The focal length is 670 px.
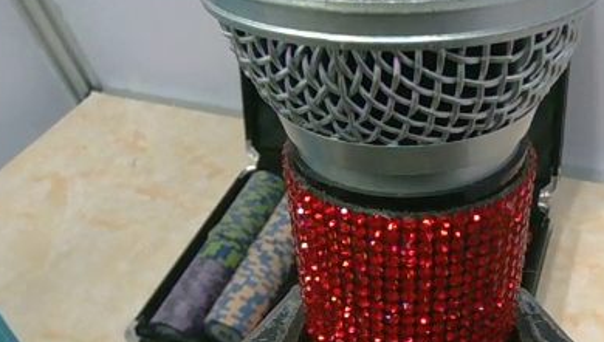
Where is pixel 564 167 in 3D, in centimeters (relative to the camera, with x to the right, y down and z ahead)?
(26.0, -0.4, 63.2)

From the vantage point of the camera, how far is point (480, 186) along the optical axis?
0.293 ft

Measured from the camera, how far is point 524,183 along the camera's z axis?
0.094 metres

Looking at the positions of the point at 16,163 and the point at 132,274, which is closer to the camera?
the point at 132,274

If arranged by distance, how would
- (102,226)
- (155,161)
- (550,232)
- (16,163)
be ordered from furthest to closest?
1. (16,163)
2. (155,161)
3. (102,226)
4. (550,232)

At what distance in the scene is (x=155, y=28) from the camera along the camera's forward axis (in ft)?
2.712

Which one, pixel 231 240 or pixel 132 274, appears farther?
pixel 132 274

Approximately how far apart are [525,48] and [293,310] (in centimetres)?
7.0

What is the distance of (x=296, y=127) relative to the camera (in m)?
0.090

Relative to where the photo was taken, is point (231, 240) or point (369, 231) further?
point (231, 240)

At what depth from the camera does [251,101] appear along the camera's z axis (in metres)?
0.659

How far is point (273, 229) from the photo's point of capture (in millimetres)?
580

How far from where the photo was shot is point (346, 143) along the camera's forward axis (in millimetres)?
85

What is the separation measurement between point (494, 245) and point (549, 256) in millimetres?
483

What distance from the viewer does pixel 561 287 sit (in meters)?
0.511

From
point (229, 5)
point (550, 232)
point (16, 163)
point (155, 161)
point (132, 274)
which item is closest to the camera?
point (229, 5)

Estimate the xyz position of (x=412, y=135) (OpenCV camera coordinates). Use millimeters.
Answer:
(14, -4, 81)

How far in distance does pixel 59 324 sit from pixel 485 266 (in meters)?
0.593

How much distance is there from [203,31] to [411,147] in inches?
28.83

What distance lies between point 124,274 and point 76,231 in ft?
0.318

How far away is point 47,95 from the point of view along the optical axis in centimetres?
94.2

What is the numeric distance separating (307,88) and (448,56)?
1.8cm

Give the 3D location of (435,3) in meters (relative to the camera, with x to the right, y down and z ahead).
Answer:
(0.014, -0.017, 0.069)
